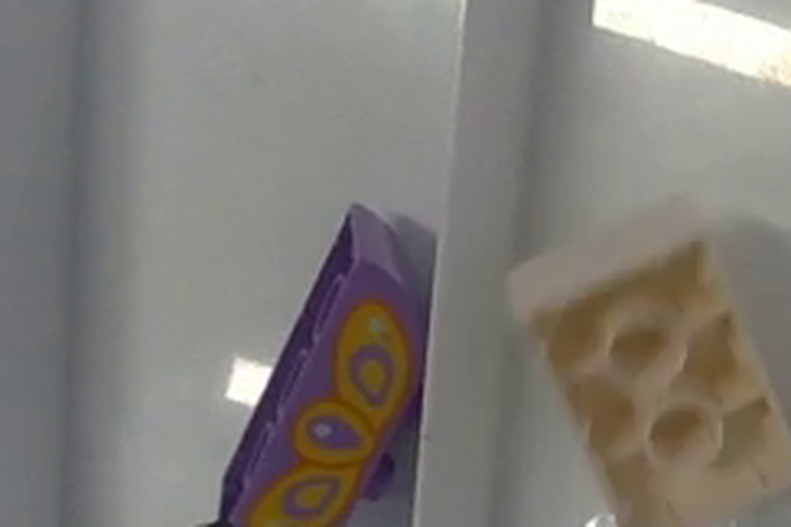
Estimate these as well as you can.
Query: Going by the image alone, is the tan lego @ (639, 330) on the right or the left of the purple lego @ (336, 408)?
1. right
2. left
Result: 1
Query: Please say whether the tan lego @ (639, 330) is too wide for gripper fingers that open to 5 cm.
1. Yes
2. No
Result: 2
